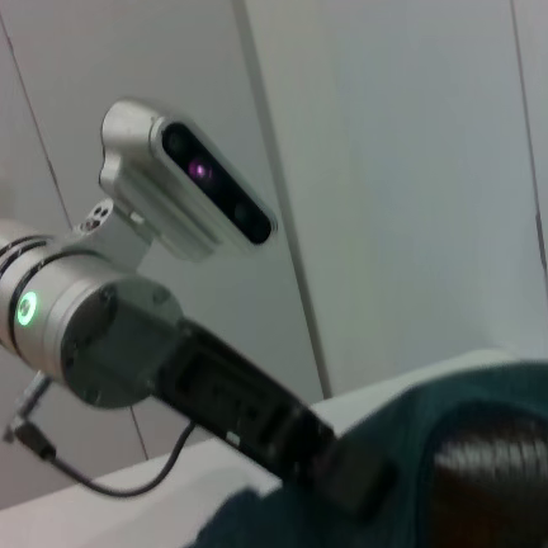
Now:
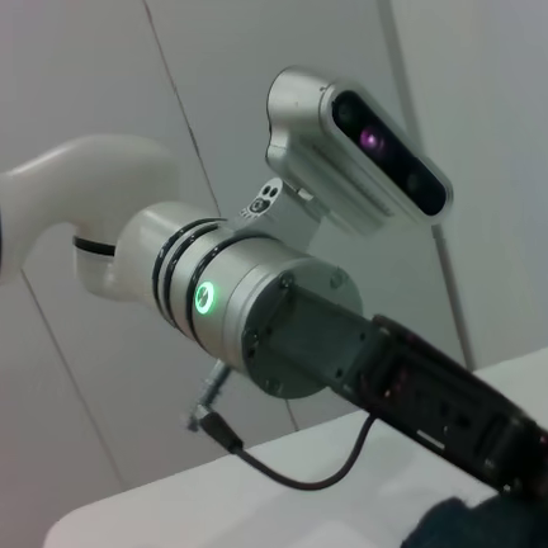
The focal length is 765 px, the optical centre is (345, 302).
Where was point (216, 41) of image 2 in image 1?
[79, 75]
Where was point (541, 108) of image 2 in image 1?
[386, 157]
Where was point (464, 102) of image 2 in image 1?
[321, 149]
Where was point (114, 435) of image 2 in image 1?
out of view
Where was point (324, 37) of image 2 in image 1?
[190, 80]
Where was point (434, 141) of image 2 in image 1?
[295, 185]
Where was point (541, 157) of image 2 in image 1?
[387, 203]
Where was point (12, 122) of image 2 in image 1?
out of view
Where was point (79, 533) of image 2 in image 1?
out of view
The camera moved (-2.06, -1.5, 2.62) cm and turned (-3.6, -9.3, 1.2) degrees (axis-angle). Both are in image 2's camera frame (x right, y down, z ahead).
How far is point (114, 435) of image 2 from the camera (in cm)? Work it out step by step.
In image 1: out of view, so can't triangulate
Estimated depth: about 141.9 cm
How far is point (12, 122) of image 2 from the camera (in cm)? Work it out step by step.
In image 1: out of view, so can't triangulate
Estimated depth: about 118.3 cm
